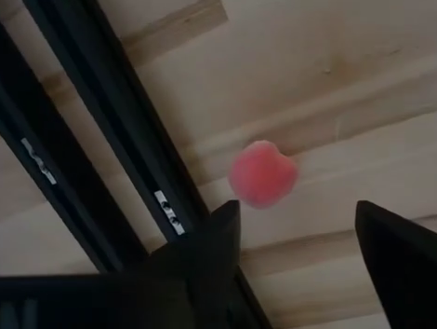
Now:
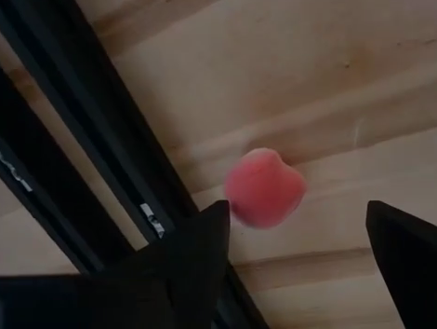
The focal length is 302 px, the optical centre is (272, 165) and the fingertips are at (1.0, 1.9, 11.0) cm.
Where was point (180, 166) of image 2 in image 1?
[189, 160]
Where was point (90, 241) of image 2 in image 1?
[105, 232]
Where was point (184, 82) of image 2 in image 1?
[195, 88]
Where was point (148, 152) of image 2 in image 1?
[163, 147]
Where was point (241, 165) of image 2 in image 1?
[243, 156]
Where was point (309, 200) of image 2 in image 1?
[301, 187]
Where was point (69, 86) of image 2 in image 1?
[102, 89]
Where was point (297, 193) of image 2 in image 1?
[291, 181]
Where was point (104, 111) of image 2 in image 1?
[130, 110]
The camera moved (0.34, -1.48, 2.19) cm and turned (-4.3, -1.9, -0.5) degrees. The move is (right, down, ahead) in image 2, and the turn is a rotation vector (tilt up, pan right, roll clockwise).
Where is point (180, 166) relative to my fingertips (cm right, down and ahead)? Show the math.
In image 1: (189, 160)
Lens distortion: small
Without the rotation = (189, 160) rotated by (4.3, 1.9, 0.5) degrees = (200, 137)
Disparity in y = 137 - 166 = -29 px
Pixels from centre = 137 - 165 = -28 px
Depth = (focal length * move down - pixels from centre * move ahead) / disparity = (302 * (-1.48) - (-28) * 2.19) / (-29) = (-446.96 - (-61.32)) / (-29) = -385.64 / (-29) = 13.3 cm
Right of the camera = (x - centre x) * depth / focal length = (180 - 272) * 13.3 / 302 = -4.1 cm
Down from the camera = (y - centre y) * depth / focal length = (166 - 165) * 13.3 / 302 = 0.0 cm
From the fingertips = (right, down, depth) - fingertips = (-4.1, 0.0, 13.3) - (1.0, 1.9, 11.0) = (-5.1, -1.9, 2.3) cm
Is that point where the fingertips would close? no
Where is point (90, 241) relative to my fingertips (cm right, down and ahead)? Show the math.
In image 1: (105, 232)
Lens distortion: small
Without the rotation = (105, 232) rotated by (4.3, 1.9, 0.5) degrees = (119, 206)
Disparity in y = 206 - 241 = -35 px
Pixels from centre = 206 - 165 = 41 px
Depth = (focal length * move down - pixels from centre * move ahead) / disparity = (302 * (-1.48) - 41 * 2.19) / (-35) = (-446.96 - 89.79) / (-35) = -536.75 / (-35) = 15.3 cm
Right of the camera = (x - centre x) * depth / focal length = (90 - 272) * 15.3 / 302 = -9.2 cm
Down from the camera = (y - centre y) * depth / focal length = (241 - 165) * 15.3 / 302 = 3.9 cm
From the fingertips = (right, down, depth) - fingertips = (-9.2, 3.9, 15.3) - (1.0, 1.9, 11.0) = (-10.2, 2.0, 4.3) cm
Is that point where the fingertips would close? no
